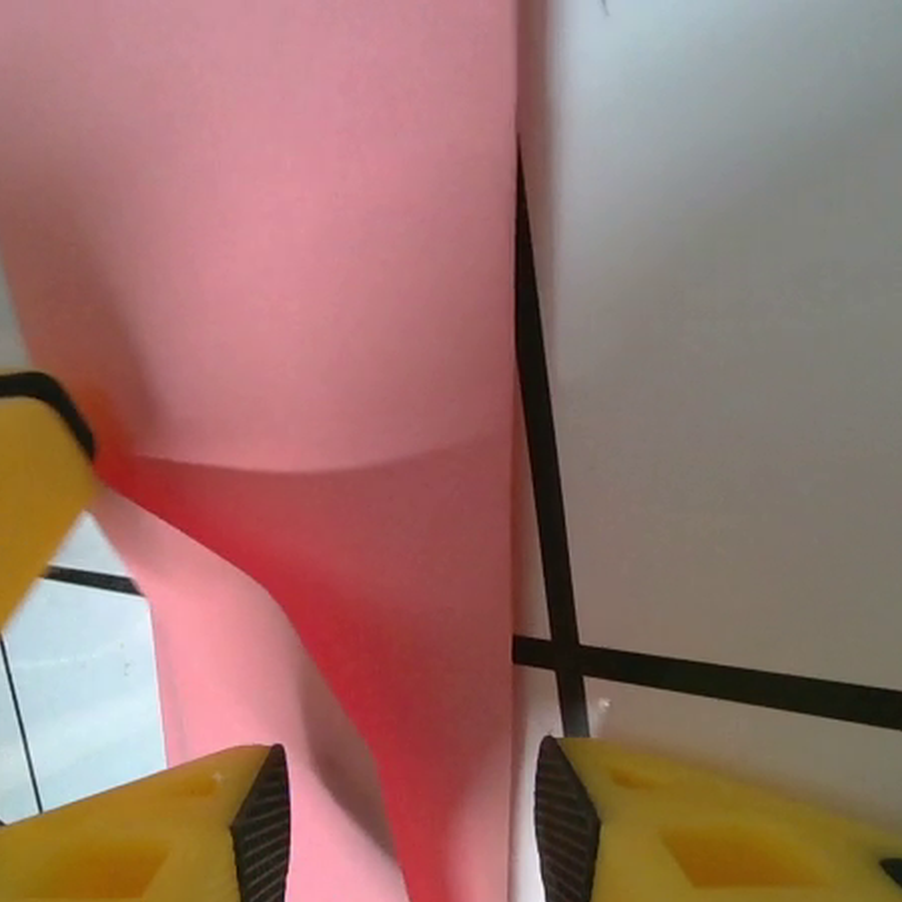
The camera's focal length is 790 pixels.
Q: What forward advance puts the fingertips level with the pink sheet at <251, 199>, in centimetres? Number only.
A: 5.4
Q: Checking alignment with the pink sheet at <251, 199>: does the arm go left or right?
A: left
